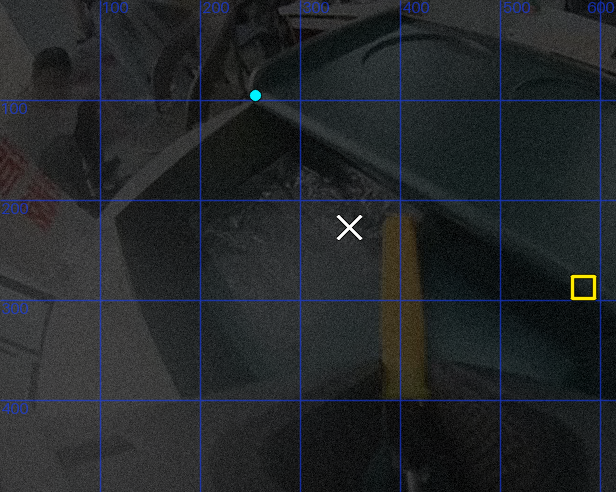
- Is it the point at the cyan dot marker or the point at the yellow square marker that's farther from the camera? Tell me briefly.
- The point at the cyan dot marker is more distant.
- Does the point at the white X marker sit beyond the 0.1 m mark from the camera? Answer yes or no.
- yes
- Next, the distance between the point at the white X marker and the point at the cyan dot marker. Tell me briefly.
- Just about 0.100 m.
